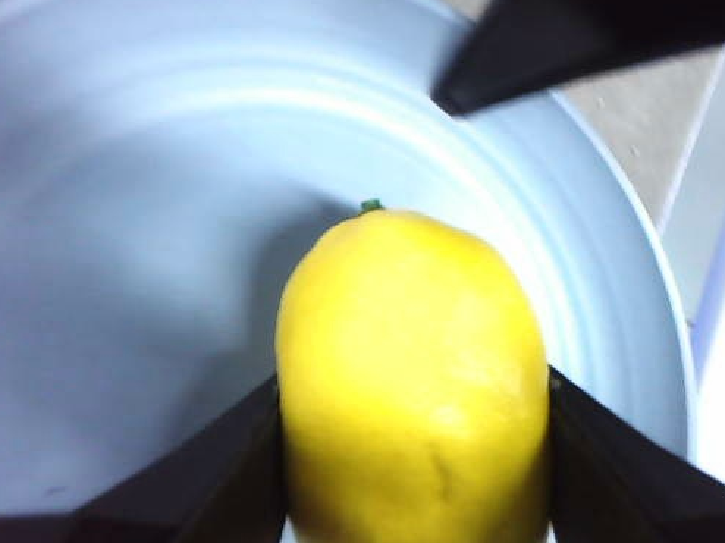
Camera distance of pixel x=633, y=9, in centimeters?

Estimated at 14.1cm.

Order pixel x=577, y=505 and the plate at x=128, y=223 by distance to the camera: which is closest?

That would be pixel x=577, y=505.

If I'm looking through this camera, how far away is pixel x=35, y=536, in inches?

Maybe 2.3in.

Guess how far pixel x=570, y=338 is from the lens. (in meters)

About 0.204m from the camera.

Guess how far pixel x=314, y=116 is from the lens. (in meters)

0.201m from the camera.

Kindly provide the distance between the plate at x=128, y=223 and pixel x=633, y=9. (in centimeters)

It's about 13.6cm.

